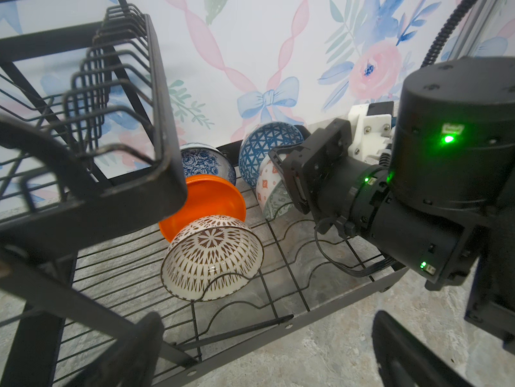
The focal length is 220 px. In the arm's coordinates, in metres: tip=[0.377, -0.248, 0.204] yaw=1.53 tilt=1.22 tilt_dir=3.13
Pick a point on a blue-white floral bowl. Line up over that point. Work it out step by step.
Blue-white floral bowl: at (204, 162)
Going straight down, the gripper lands at: (277, 379)
Gap right in the image ≈ -0.111 m
Gap up in the image ≈ 0.265 m
Image right, in the arm's axes = (cos(yaw), sin(yaw)) = (cos(1.53), sin(1.53)) = (0.041, 0.999)
Image up, in the arm's axes = (-sin(yaw), cos(yaw)) = (-0.999, 0.041)
Move = gap right × image right + gap up × image up = -0.111 × (0.041, 0.999) + 0.265 × (-0.999, 0.041) = (-0.269, -0.100) m
Target = tip + move = (0.377, -0.248) + (-0.269, -0.100) = (0.108, -0.348) m
Length of the move = √((-0.269)² + (-0.100)²) = 0.287 m
Lined up already (within 0.02 m)? 0.287 ≥ 0.02, so no
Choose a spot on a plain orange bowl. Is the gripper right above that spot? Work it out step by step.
Plain orange bowl: at (210, 197)
Going straight down, the gripper lands at: (277, 379)
Gap right in the image ≈ -0.083 m
Gap up in the image ≈ 0.180 m
Image right, in the arm's axes = (cos(yaw), sin(yaw)) = (cos(1.53), sin(1.53)) = (0.041, 0.999)
Image up, in the arm's axes = (-sin(yaw), cos(yaw)) = (-0.999, 0.041)
Move = gap right × image right + gap up × image up = -0.083 × (0.041, 0.999) + 0.180 × (-0.999, 0.041) = (-0.183, -0.076) m
Target = tip + move = (0.377, -0.248) + (-0.183, -0.076) = (0.194, -0.324) m
Length of the move = √((-0.183)² + (-0.076)²) = 0.198 m
Lined up (within 0.02 m)? 0.198 ≥ 0.02, so no
